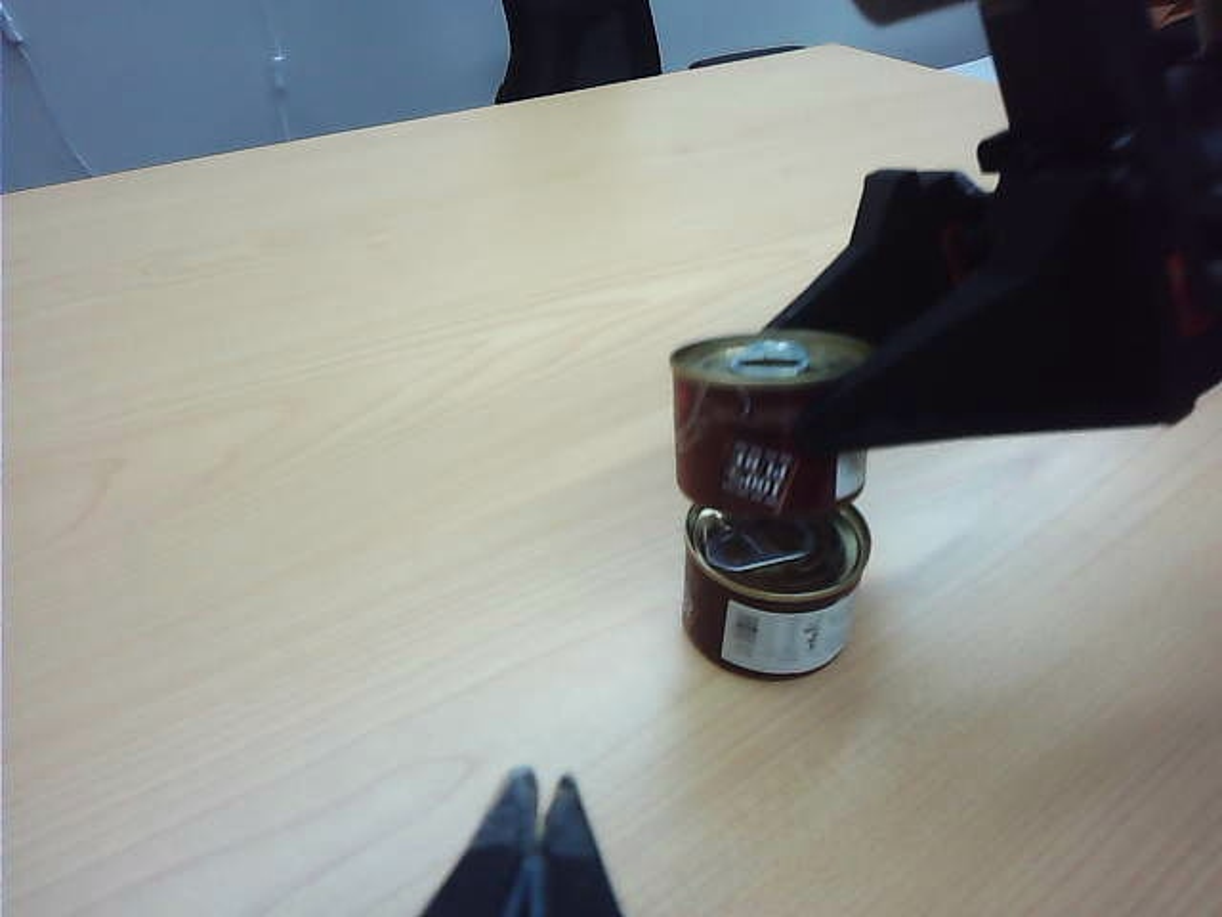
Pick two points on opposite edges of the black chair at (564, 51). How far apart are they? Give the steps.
Actual span ≈ 29.3 cm
Opposite edges: (510, 51), (657, 51)
Span in pixels = 657 - 510 = 147 px
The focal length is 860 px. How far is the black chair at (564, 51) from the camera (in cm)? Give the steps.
Depth = focal length × actual span / span in pixels = 860 × 29.3 / 147 = 171.4 cm
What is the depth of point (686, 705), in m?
0.256
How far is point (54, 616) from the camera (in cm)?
28.7
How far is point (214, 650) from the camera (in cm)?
27.5
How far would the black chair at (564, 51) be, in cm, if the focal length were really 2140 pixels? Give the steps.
Depth = focal length × actual span / span in pixels = 2140 × 29.3 / 147 = 426.5 cm
